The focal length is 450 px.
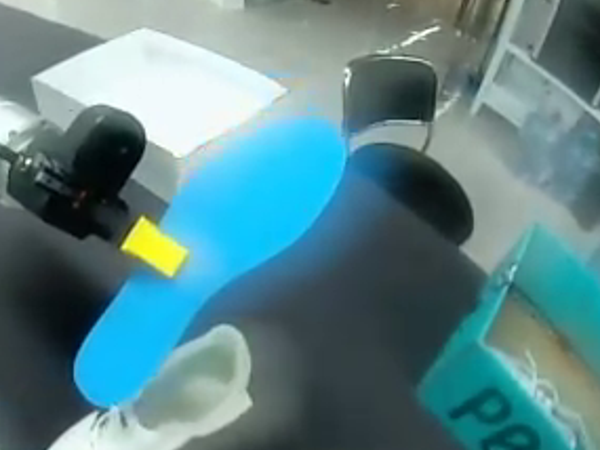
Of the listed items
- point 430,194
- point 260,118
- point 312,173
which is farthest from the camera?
point 430,194

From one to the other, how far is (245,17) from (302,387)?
305.5cm

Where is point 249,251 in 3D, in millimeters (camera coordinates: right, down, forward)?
(-32, 17, 283)

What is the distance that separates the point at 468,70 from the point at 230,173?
3112 mm

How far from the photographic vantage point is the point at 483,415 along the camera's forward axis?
47.3 cm

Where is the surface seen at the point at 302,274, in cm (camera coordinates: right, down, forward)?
(0.3, 6.9, 63.4)

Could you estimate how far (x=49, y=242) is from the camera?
574 millimetres

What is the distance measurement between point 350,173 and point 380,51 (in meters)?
2.598

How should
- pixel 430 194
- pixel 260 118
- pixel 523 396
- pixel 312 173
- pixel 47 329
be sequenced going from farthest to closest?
pixel 430 194 → pixel 260 118 → pixel 47 329 → pixel 523 396 → pixel 312 173

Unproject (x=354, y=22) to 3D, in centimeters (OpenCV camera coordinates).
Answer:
(54.4, -163.7, 334.8)

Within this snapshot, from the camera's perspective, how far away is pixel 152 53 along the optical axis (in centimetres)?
78.5

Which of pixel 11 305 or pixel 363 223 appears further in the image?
pixel 363 223

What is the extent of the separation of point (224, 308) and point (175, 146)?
23.7 centimetres

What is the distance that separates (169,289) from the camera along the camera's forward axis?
29.0cm

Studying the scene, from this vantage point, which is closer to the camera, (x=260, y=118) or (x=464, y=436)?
(x=464, y=436)

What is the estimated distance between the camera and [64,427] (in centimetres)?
41.4

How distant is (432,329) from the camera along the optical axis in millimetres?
630

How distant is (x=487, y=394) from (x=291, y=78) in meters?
2.319

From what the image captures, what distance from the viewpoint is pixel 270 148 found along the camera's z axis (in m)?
0.313

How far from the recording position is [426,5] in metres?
4.191

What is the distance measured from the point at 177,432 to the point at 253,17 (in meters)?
3.183

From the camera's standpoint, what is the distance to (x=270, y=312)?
582 millimetres

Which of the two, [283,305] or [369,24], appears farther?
[369,24]
